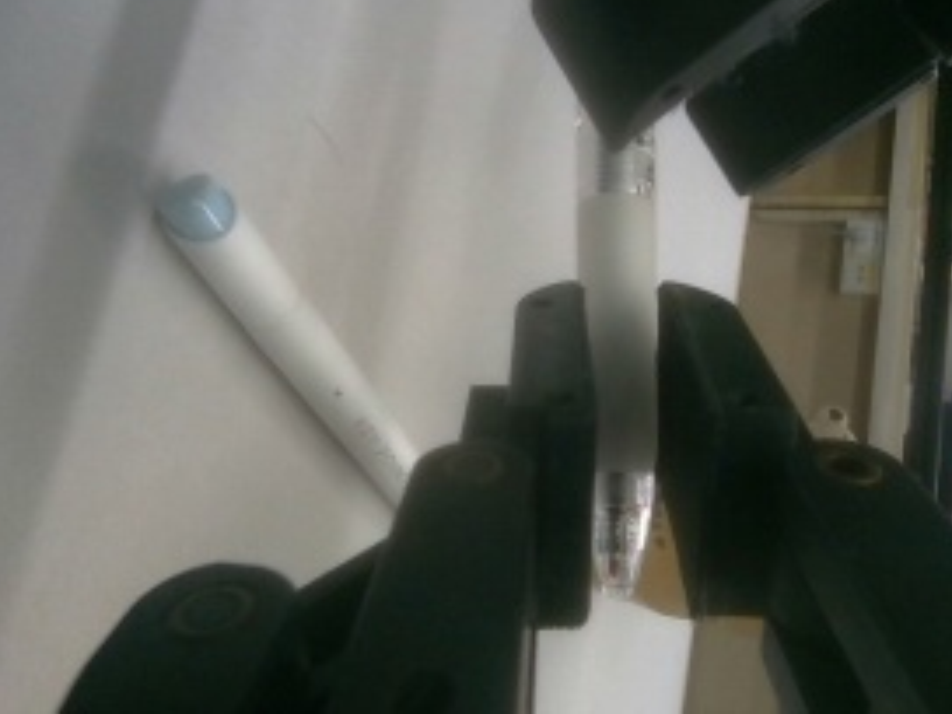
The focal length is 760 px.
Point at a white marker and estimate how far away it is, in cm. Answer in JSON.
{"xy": [215, 236], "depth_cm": 13.0}
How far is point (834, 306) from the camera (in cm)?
166.5
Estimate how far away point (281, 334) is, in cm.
14.6
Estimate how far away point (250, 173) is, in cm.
14.9
